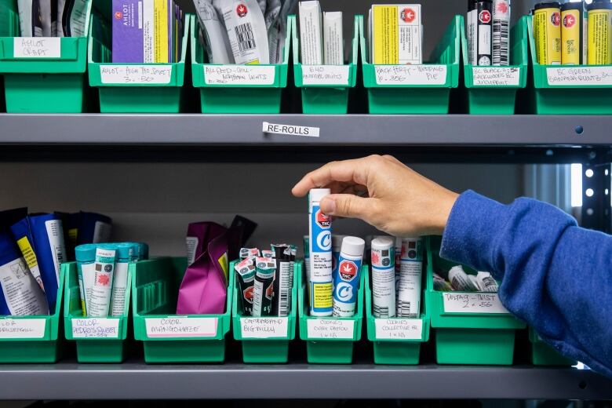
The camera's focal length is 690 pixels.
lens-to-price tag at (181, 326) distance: 31 in
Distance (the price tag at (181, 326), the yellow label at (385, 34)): 16 in
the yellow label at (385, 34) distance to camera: 32 in
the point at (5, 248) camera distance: 32 in
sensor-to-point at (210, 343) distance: 31 in
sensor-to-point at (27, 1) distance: 32 in
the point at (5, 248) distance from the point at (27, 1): 11 in
